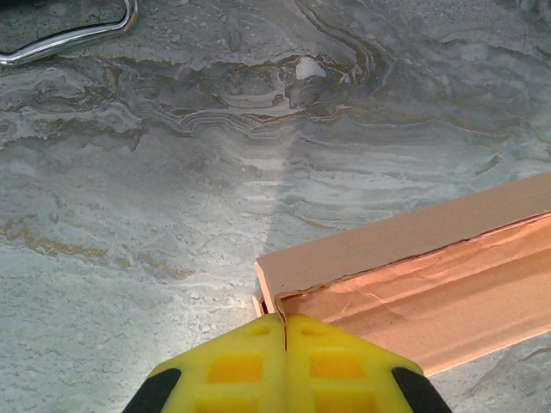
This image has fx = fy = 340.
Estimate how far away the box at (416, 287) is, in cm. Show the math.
Actual size ≈ 5.2 cm
Edge pixels: (396, 217), (441, 370)
Size in pixels = sqrt((441 - 396)^2 + (370 - 217)^2) = 159 px
Depth = focal length * actual size / size in pixels = 340 * 5.2 / 159 = 11.1 cm
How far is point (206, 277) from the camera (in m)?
0.21
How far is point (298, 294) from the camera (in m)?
0.11
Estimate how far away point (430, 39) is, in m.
0.26
